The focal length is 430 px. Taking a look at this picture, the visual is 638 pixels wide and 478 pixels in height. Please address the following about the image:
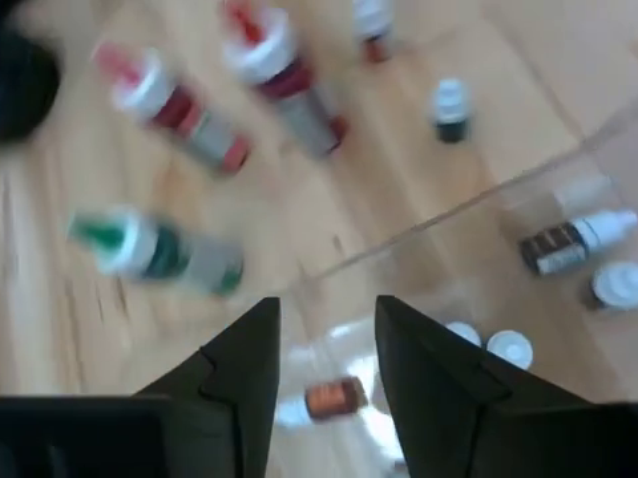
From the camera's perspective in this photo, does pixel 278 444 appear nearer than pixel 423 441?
No

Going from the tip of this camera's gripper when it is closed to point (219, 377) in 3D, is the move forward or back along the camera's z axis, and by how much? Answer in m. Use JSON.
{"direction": "back", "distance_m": 0.046}

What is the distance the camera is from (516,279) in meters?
0.23

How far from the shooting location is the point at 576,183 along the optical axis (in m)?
0.23

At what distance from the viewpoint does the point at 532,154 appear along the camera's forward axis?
0.783 feet

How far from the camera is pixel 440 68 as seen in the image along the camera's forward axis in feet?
0.88

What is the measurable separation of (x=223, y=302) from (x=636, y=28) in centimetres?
27.8

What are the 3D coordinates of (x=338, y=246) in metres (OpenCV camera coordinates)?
(0.011, 0.004, 0.262)

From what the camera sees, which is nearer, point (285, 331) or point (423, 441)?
point (423, 441)

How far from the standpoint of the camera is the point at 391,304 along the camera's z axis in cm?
10.1

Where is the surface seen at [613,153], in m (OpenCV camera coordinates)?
(0.148, -0.043, 0.226)

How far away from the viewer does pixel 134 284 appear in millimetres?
305

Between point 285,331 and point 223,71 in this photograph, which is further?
point 223,71

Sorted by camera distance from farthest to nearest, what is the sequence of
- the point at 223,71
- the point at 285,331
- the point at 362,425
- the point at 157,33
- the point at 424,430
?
the point at 157,33 → the point at 223,71 → the point at 285,331 → the point at 362,425 → the point at 424,430

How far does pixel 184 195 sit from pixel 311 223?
0.10m

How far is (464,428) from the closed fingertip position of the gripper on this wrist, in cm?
5.0

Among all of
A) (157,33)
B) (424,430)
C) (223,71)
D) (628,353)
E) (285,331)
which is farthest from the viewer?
(157,33)

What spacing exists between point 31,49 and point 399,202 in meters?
0.37

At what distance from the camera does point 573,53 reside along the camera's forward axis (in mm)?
244

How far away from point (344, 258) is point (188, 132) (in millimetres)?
117

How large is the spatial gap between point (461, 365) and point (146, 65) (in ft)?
0.70

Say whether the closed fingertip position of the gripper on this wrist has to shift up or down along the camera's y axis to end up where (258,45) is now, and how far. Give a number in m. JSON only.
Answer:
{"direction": "up", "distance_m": 0.107}

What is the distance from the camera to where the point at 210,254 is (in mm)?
244

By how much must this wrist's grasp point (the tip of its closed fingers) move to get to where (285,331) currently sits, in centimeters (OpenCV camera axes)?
(-2.4, 3.6, 15.0)

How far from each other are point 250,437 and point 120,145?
33.2 cm

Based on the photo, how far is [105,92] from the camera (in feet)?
1.19

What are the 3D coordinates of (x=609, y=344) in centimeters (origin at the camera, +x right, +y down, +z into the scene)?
(13.5, 4.9, 20.7)
